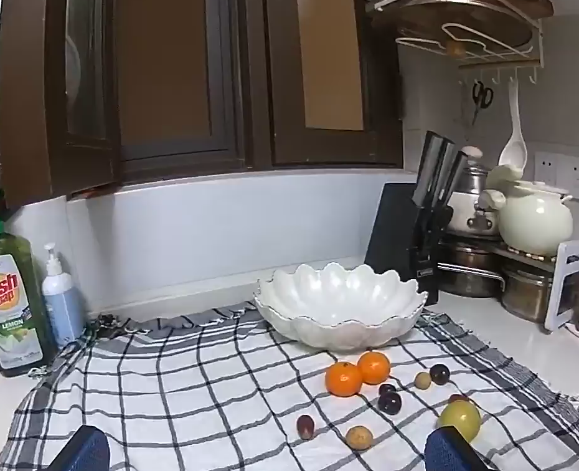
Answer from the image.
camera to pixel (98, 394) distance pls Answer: ~0.440 m
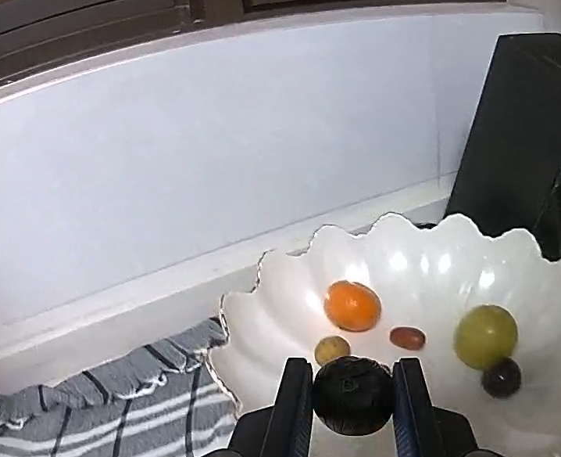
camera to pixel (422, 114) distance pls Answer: ~0.486 m
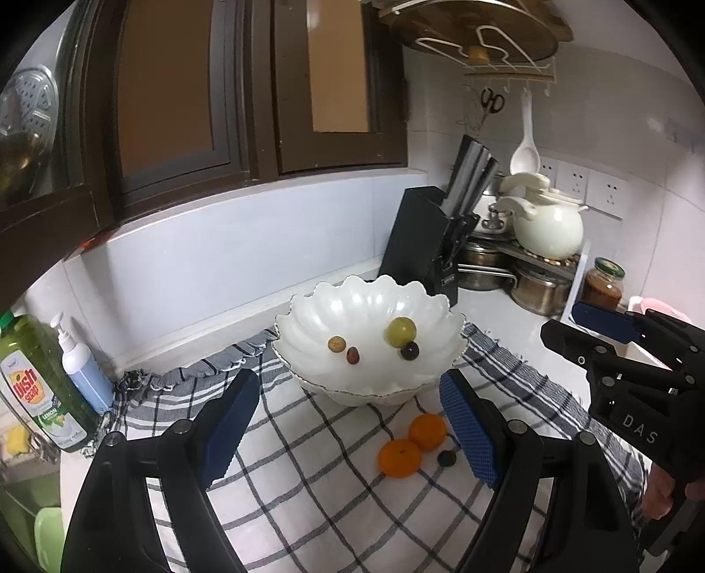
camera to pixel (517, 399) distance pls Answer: ~0.321 m
